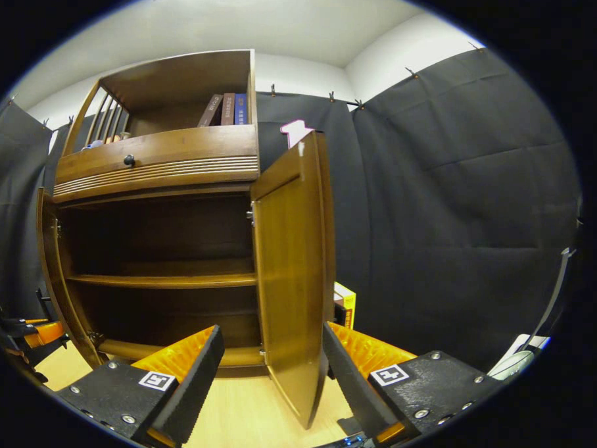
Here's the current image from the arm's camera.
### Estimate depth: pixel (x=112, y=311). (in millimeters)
470 mm

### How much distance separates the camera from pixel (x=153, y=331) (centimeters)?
53.1 cm

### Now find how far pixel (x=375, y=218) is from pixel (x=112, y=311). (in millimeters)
1298 mm

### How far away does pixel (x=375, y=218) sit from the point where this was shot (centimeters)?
106.3 cm

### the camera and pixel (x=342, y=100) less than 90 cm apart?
no

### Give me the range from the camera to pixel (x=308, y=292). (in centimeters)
18.9 cm

